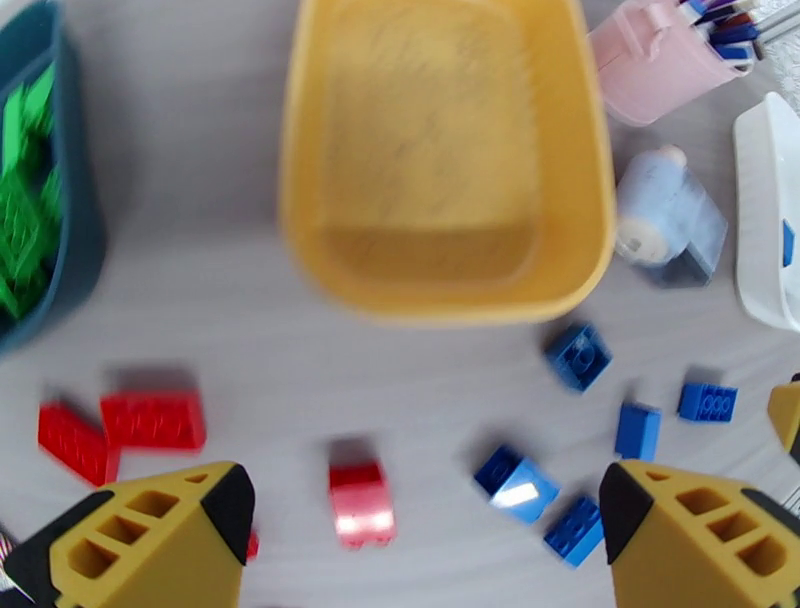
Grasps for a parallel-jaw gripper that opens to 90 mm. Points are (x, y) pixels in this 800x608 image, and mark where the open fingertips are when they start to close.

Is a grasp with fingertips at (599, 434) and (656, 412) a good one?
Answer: Yes

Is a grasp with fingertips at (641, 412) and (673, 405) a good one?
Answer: No

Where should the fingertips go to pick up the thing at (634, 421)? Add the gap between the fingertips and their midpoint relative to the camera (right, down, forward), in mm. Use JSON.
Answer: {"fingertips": [[630, 384], [631, 464]], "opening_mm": 66, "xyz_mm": [161, 96, 267]}

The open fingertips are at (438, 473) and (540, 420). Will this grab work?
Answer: No

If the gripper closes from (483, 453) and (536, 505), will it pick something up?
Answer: Yes

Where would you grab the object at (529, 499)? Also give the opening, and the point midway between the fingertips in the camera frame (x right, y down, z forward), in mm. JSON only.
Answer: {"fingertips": [[485, 511], [537, 449]], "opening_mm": 53, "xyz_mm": [63, 118, 244]}

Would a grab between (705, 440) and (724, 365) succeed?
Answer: Yes

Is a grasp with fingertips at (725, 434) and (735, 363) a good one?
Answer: No

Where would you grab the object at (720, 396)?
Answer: [[694, 431], [707, 371]]

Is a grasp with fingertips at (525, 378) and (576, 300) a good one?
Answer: No

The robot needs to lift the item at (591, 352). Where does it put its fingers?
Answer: [[542, 388], [596, 327]]

